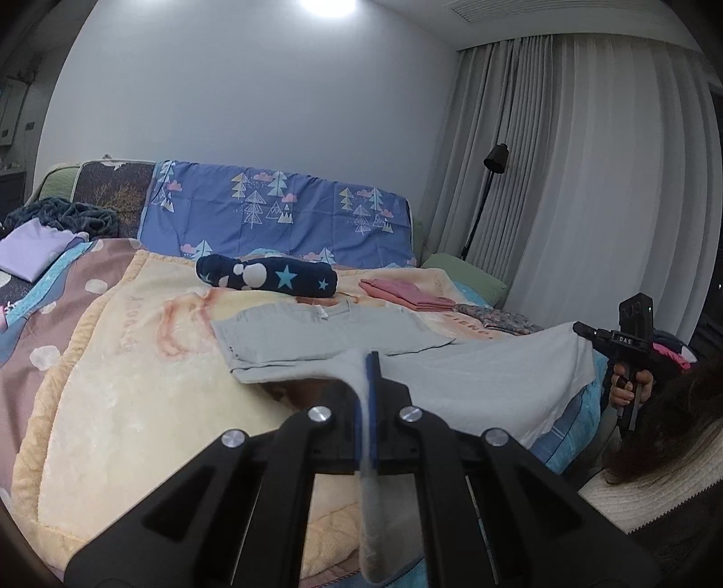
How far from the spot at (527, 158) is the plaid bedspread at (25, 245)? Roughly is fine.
not visible
For this image, determine the depth of the spot at (487, 136). Roughly is fine.
approx. 150 cm
the depth at the spot at (396, 426)? Roughly is fine.
approx. 8 cm
Point to a dark blue star-patterned roll.
(267, 276)
